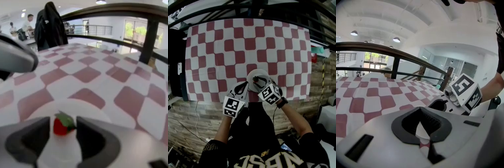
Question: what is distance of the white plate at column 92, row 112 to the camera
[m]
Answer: Roughly 0.139 metres.

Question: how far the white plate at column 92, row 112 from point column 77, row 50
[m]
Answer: Roughly 0.398 metres.

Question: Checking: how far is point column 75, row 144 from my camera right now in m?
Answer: Roughly 0.099 metres.

